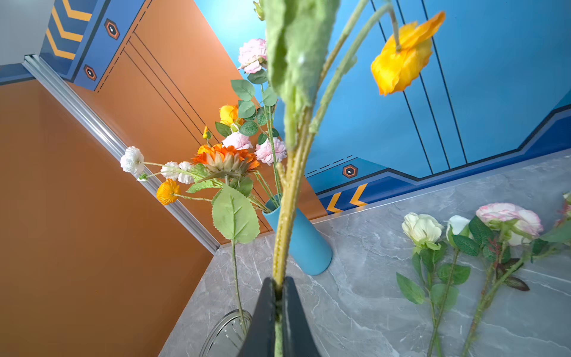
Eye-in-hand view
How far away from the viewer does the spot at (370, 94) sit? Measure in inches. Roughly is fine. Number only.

19

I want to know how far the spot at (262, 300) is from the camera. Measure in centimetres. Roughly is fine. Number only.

8

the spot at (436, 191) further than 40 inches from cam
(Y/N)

N.

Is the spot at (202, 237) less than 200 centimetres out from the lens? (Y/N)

Y.

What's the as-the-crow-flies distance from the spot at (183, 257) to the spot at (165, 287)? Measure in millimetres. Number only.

122

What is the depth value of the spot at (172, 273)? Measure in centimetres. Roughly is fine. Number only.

83

